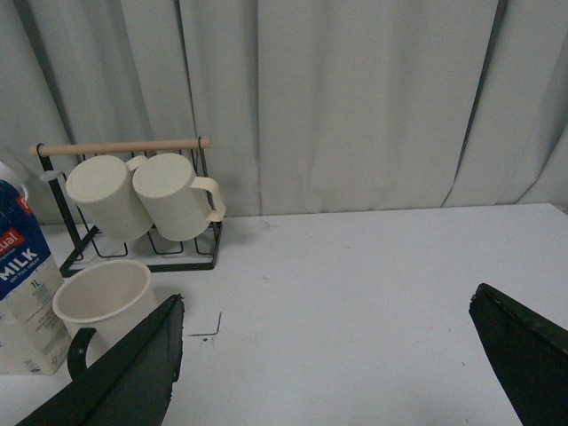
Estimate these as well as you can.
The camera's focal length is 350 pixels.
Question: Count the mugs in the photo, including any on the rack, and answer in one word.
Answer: Three

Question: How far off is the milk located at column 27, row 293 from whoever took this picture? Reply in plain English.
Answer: It's 33.9cm away.

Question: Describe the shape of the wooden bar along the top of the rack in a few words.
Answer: A long, thin, straight rod

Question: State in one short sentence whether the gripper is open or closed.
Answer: The gripper is open.

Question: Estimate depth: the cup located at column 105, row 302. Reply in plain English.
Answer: It's 41.4cm away.

